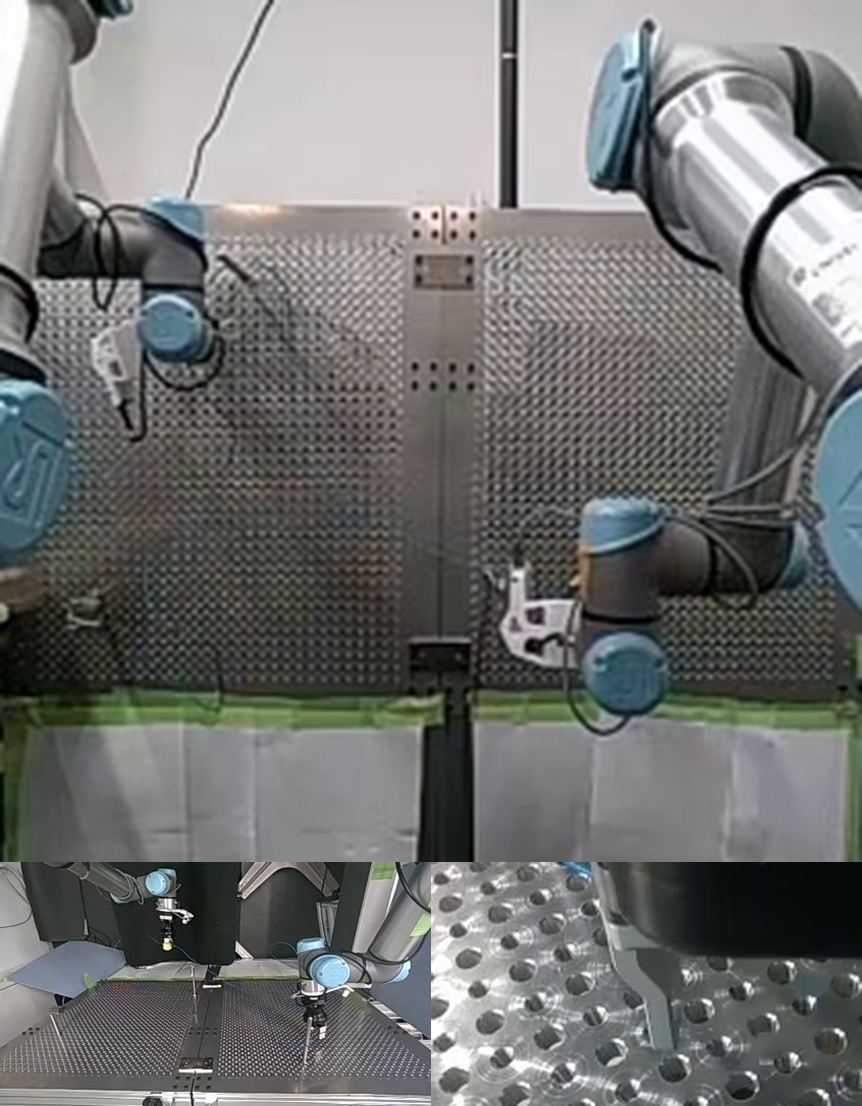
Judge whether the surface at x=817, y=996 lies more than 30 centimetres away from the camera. no
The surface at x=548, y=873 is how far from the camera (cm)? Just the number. 23.4
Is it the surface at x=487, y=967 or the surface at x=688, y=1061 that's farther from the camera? surface at x=487, y=967
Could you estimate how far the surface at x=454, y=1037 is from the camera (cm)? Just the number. 20.0
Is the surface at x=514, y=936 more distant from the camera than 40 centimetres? no
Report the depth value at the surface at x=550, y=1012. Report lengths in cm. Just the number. 19.8
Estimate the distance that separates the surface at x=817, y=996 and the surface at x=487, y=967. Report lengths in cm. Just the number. 10.7
